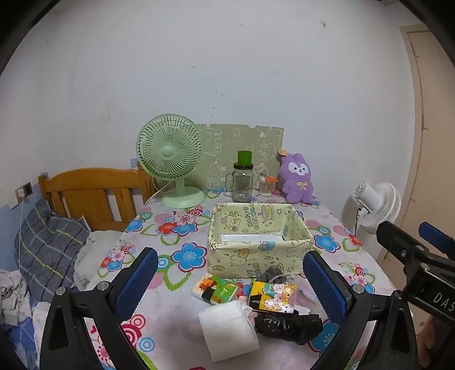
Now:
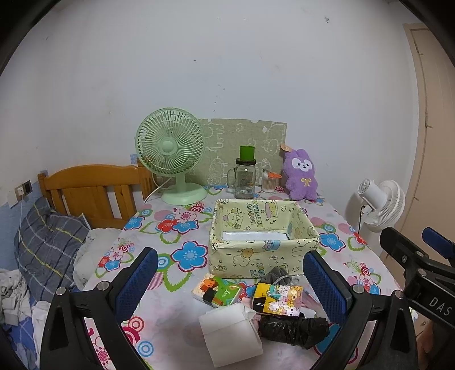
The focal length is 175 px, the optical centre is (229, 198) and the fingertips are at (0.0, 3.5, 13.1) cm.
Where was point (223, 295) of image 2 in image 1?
[221, 293]
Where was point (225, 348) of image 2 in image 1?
[223, 343]
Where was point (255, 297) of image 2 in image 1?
[251, 295]
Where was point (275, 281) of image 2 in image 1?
[271, 279]
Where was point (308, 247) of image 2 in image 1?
[302, 247]
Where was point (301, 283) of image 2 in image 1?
[295, 282]
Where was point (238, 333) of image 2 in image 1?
[235, 329]
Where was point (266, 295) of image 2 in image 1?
[262, 293]
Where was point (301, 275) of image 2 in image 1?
[295, 275]
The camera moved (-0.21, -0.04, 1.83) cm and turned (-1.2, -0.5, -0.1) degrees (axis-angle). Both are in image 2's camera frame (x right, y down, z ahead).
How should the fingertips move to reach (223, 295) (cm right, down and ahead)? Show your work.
Match in image 1: (221, 293)
Lens distortion: too large to triangulate
Depth by eye ≈ 25.2 cm
Right of the camera ≈ -1.0 cm
Down from the camera ≈ 15.5 cm
From the fingertips = (right, down, depth) - fingertips = (-1.0, 15.5, 25.2) - (0.0, 3.5, 13.1) = (-1.0, 12.0, 12.1) cm
Is that point where the fingertips would close? no
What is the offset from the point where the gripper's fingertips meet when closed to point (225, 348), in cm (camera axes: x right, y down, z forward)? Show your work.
Match in image 1: (223, 343)
Lens distortion: too large to triangulate
Depth by eye ≈ 17.1 cm
Right of the camera ≈ -0.6 cm
Down from the camera ≈ 19.9 cm
From the fingertips = (right, down, depth) - fingertips = (-0.6, 19.9, 17.1) - (0.0, 3.5, 13.1) = (-0.6, 16.4, 4.0) cm
Is that point where the fingertips would close? no
